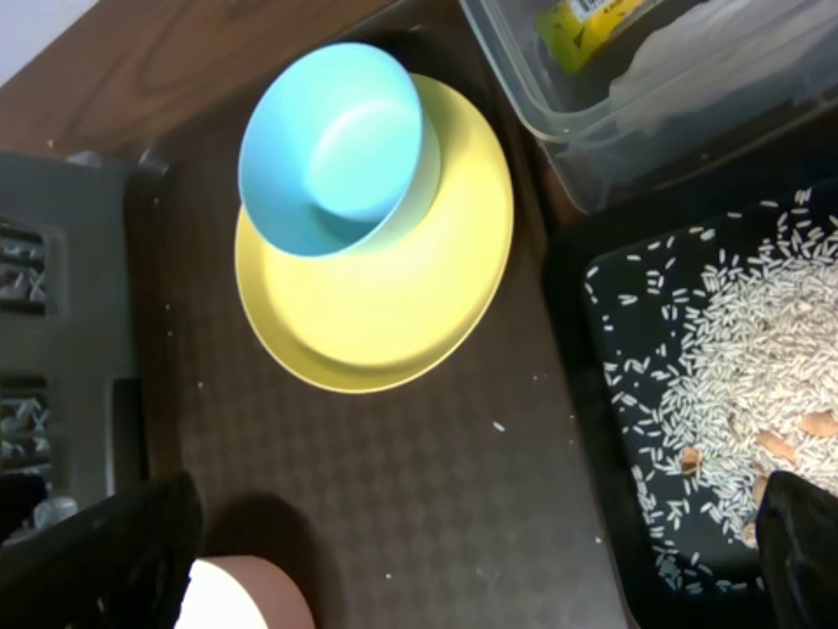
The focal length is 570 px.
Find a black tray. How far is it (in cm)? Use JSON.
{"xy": [714, 194], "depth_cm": 26.3}
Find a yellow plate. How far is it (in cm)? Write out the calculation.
Location: (362, 317)
Edges: (264, 345), (504, 159)
Span in the image = sqrt((504 - 264)^2 + (345 - 159)^2) = 304 px
Actual span: about 18.1 cm
Distance = focal length * actual span / span in the image = 570 * 18.1 / 304 = 33.9 cm
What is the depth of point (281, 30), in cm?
38.9
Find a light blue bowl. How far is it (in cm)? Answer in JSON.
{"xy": [339, 151], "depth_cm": 35.0}
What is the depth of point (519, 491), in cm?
28.8
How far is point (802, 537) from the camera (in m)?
0.083
